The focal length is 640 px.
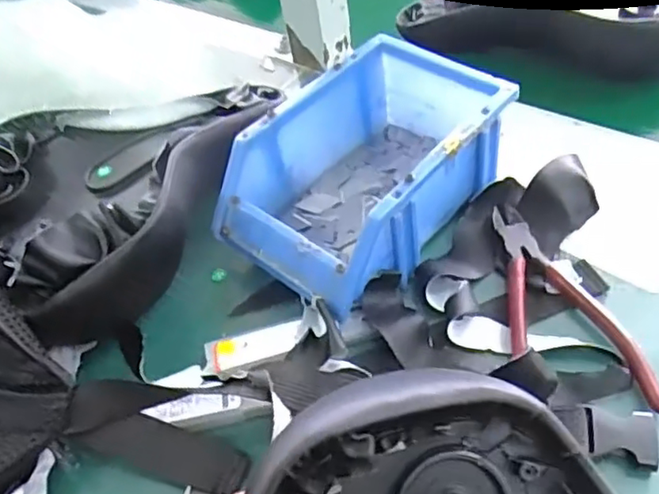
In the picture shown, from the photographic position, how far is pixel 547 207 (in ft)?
1.34

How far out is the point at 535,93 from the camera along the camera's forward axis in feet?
2.08

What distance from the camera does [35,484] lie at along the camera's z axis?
343 mm

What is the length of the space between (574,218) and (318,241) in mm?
170

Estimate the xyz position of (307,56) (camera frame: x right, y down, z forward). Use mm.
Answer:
(-19, -171, 572)

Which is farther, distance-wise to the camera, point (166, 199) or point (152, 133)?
point (152, 133)

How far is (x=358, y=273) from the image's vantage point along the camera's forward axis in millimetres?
355

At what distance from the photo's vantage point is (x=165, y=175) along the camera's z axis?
39.9 centimetres

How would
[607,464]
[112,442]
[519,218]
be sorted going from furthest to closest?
[519,218], [112,442], [607,464]

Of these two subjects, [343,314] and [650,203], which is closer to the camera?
[343,314]

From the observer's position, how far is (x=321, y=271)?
0.37 meters

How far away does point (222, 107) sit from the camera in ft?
1.62

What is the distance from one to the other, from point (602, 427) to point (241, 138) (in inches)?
10.48

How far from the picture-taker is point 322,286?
366 millimetres

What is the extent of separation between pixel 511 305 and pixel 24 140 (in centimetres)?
35.5

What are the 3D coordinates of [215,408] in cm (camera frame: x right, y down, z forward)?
(-6.2, 8.8, 35.1)

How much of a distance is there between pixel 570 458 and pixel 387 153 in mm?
297

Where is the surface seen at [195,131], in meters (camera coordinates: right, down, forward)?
(-0.089, -0.077, 0.431)

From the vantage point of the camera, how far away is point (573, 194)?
40.7 cm

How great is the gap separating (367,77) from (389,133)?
5.4 centimetres

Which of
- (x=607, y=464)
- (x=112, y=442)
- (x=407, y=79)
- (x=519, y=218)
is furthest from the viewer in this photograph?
(x=407, y=79)
